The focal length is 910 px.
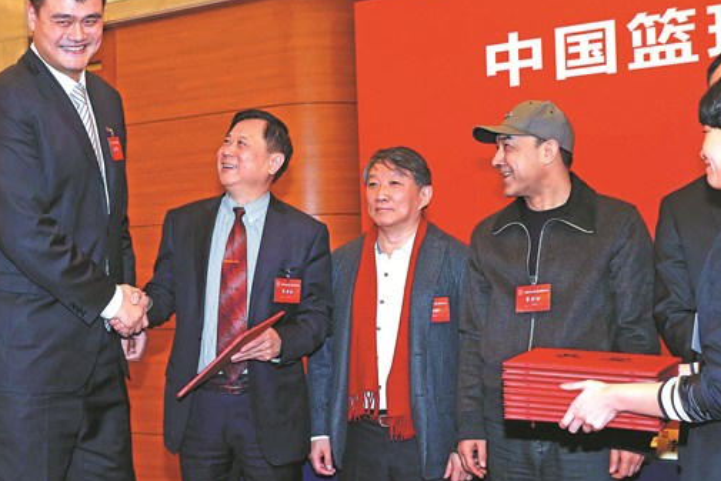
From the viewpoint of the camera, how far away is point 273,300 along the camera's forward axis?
3.06 meters

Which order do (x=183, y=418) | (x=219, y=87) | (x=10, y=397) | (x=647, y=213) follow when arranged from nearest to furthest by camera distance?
(x=10, y=397) < (x=183, y=418) < (x=647, y=213) < (x=219, y=87)

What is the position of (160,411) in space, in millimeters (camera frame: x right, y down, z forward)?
(-1153, 987, 5230)

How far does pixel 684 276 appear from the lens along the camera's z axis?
2645mm

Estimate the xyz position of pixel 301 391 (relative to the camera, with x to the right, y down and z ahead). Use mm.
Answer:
(-200, 516, 3095)

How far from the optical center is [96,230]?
95.7 inches

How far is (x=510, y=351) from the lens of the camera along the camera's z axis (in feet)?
9.30

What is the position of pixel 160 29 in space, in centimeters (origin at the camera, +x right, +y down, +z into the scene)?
(-119, -126, 535)

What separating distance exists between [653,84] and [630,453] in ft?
6.28

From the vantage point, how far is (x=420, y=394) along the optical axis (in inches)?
119

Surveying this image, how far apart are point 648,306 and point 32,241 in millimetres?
1803

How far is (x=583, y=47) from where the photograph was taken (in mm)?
4163

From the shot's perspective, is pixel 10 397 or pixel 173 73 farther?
pixel 173 73

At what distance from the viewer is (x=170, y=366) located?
308cm

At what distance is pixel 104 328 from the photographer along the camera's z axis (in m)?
2.45

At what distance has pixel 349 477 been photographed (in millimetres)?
3074

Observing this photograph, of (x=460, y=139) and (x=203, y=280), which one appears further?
(x=460, y=139)

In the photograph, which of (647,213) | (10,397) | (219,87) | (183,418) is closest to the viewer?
(10,397)

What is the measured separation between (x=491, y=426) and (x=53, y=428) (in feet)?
4.35

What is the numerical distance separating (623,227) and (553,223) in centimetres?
22

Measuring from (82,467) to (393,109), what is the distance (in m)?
2.72

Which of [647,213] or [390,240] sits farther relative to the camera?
[647,213]

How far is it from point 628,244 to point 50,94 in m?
1.76
